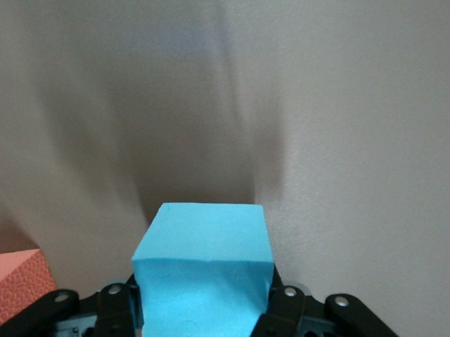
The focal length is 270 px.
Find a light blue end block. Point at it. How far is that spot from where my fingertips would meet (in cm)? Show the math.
Where the fingertips would meet: pixel (210, 274), depth ≈ 16.4 cm
Light blue end block: pixel (202, 260), depth ≈ 11.1 cm
Forward = object depth − fingertip depth = 11.1 − 16.4 = -5.3 cm
Right of the fingertips ≈ 0.0 cm
Down from the fingertips ≈ -2.6 cm
Straight-line distance = √(forward² + right² + down²) = √((-5.3)² + 0.0² + (-2.6)²) = 5.9 cm
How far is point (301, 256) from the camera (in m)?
0.192
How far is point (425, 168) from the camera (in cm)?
17.2
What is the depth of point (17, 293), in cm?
17.5
